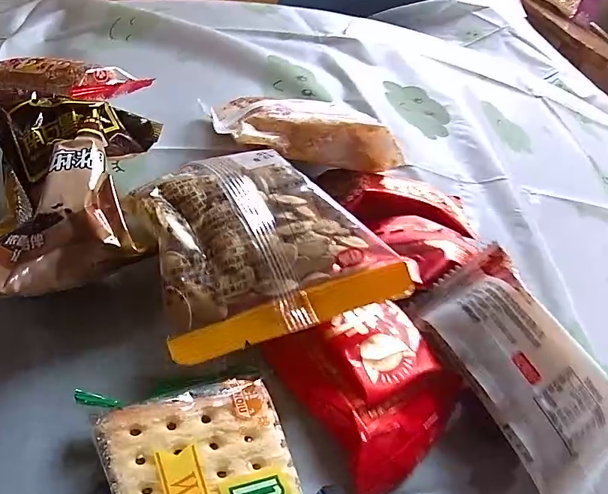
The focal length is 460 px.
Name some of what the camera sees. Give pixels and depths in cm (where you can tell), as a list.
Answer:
- rice bar [311, 130]: 19.8 cm
- clear seed bag [259, 239]
- white packet [529, 374]: 14.4 cm

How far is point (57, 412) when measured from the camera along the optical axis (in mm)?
121

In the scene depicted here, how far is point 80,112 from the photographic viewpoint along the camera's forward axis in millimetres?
160

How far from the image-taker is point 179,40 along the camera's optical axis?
29.5 cm

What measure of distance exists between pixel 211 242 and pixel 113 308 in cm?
4.3

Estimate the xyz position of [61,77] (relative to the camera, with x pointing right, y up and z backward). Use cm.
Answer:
(-11.6, 9.5, -20.4)

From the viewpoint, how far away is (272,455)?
0.349 feet

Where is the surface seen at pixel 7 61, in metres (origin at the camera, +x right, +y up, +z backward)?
(-0.162, 0.123, -0.219)

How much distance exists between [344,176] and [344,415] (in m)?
0.12

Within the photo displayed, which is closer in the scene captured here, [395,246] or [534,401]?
[534,401]

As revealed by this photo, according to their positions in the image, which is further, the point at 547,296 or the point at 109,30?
the point at 109,30

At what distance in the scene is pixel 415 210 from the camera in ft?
0.70

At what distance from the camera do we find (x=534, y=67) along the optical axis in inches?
25.82

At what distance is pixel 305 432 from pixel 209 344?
0.140 ft

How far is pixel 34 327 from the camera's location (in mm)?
139

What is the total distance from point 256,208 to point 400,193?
85mm

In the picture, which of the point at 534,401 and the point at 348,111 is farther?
the point at 348,111

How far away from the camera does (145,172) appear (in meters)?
0.20
